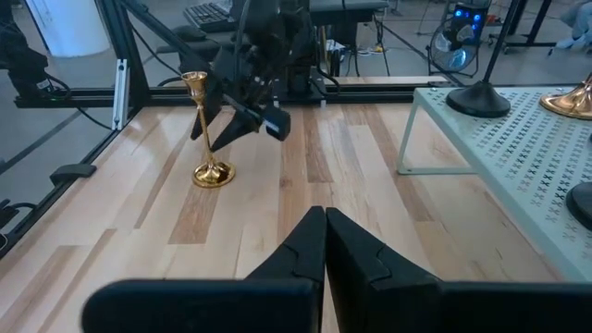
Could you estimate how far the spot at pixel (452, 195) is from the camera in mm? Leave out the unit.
433
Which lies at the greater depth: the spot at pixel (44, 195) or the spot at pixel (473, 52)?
spot at pixel (473, 52)
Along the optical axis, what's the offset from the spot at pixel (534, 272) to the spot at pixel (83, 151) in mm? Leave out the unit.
210
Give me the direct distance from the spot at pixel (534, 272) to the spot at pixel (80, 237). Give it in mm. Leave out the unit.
533
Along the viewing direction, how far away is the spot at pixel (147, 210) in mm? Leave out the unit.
413
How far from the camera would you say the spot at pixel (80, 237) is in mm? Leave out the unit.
373
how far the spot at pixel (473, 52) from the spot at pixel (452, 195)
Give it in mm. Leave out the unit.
3493
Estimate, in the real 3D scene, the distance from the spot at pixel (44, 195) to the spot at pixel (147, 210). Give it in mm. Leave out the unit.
168
